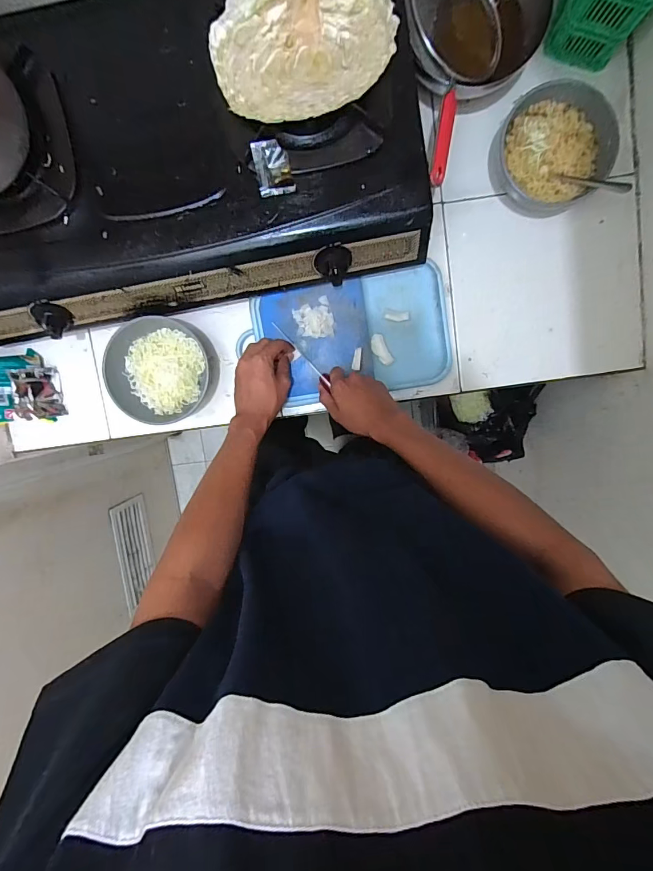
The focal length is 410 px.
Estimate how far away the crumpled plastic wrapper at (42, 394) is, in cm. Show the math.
Endpoints: (12, 396), (63, 396)
Real size ≈ 8.2 cm
Apparent size = 63 - 12 = 51 px
Distance from the camera = focal length · real size / apparent size = 410 · 8.2 / 51 = 65.9 cm
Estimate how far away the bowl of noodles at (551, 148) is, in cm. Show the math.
Endpoints: (488, 165), (618, 126)
Real size ≈ 19.3 cm
Apparent size = √((618 - 488)² + (165 - 126)²) = 136 px
Distance from the camera = focal length · real size / apparent size = 410 · 19.3 / 136 = 58.2 cm
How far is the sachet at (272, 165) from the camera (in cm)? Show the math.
Endpoints: (265, 140), (279, 195)
Real size ≈ 7.2 cm
Apparent size = √((279 - 265)² + (195 - 140)²) = 57 px
Distance from the camera = focal length · real size / apparent size = 410 · 7.2 / 57 = 51.8 cm
